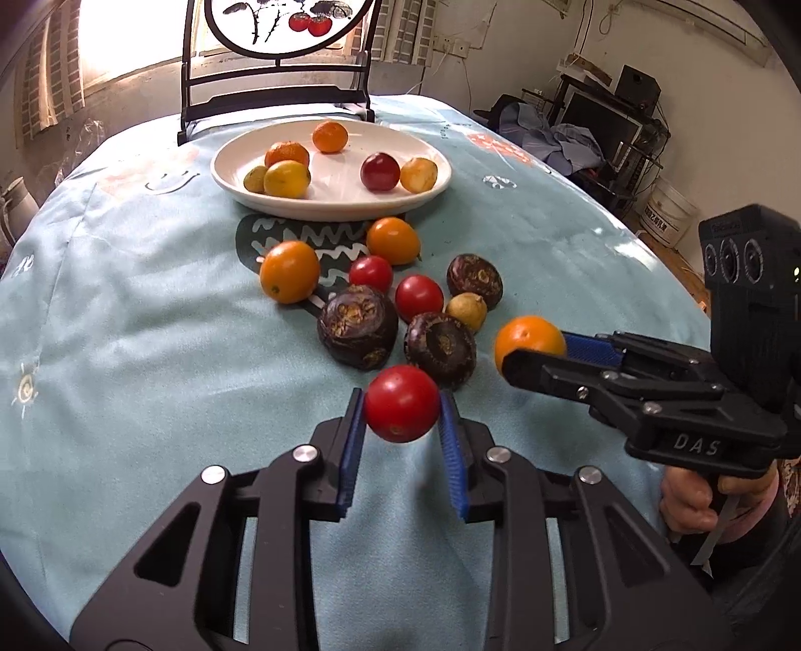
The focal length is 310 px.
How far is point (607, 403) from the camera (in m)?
0.092
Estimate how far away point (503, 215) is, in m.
0.306
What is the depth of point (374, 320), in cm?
15.9
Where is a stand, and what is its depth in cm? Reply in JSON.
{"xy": [276, 95], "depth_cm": 42.2}
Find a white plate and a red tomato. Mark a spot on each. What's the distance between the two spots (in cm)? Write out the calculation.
White plate: pixel (241, 193), depth ~ 20.3 cm
Red tomato: pixel (402, 403), depth ~ 10.6 cm
Difference in the image plane ~ 17.8 cm
Depth difference = 20.3 - 10.6 = 9.7 cm
Total distance = sqrt(difference in the image plane**2 + depth difference**2) = sqrt(17.8**2 + 9.7**2) = 20.3 cm
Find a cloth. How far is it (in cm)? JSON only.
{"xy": [150, 351], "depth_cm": 14.0}
